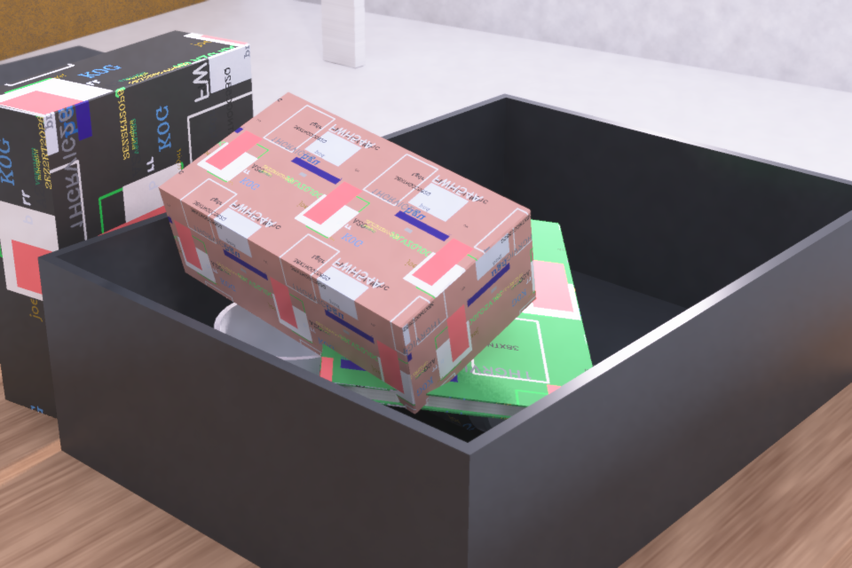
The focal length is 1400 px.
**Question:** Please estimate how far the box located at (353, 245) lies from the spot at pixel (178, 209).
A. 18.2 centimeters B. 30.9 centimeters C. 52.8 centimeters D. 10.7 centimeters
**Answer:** D. 10.7 centimeters

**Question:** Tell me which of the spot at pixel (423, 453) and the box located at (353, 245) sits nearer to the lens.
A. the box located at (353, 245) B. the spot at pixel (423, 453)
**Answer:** B. the spot at pixel (423, 453)

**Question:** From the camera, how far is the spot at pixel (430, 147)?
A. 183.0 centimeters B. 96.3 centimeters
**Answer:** B. 96.3 centimeters

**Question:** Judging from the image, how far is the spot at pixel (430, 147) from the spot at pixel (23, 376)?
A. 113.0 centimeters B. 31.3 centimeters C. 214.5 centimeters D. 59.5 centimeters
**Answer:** B. 31.3 centimeters

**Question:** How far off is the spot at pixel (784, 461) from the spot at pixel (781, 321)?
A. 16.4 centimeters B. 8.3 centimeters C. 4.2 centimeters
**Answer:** B. 8.3 centimeters

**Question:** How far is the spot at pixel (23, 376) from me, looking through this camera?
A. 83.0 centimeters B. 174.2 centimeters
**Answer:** A. 83.0 centimeters

